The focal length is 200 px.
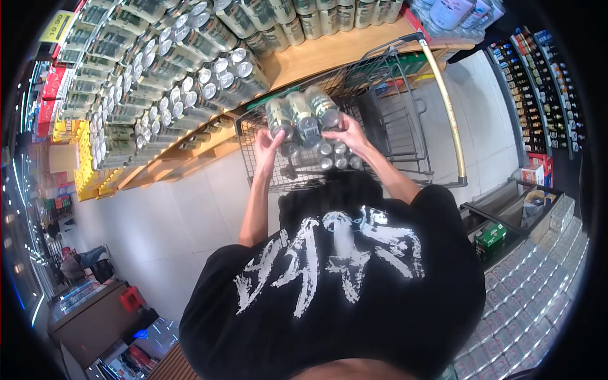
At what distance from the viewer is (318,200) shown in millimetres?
551

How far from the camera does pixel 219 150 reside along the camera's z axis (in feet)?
4.589

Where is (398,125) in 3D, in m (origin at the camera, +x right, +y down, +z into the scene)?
(0.353, -0.220, 0.587)

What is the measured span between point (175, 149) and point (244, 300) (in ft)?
3.171

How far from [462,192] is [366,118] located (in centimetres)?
119.4

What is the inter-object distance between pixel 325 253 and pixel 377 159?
0.286 m

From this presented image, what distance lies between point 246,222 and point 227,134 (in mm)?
764

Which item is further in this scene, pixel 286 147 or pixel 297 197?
pixel 297 197

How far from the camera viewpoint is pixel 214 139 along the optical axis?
104.5 cm

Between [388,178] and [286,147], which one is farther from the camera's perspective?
[286,147]

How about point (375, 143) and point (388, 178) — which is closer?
point (388, 178)

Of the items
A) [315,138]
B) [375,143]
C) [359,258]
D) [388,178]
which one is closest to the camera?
[359,258]

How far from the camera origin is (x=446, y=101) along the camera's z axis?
405 mm

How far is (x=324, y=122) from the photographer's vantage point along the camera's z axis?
0.494m

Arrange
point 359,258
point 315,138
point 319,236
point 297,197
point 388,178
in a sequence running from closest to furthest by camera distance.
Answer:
1. point 359,258
2. point 319,236
3. point 388,178
4. point 315,138
5. point 297,197

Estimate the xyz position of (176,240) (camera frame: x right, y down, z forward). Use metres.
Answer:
(-1.272, 0.537, 1.695)

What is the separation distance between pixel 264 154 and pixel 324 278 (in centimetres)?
33.3

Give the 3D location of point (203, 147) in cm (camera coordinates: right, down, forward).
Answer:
(-57.2, -25.1, 106.0)

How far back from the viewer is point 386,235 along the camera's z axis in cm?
30.9

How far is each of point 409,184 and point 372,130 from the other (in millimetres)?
418

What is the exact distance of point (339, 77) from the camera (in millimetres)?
674

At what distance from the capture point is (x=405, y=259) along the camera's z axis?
9.13 inches

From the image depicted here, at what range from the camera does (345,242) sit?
320 mm
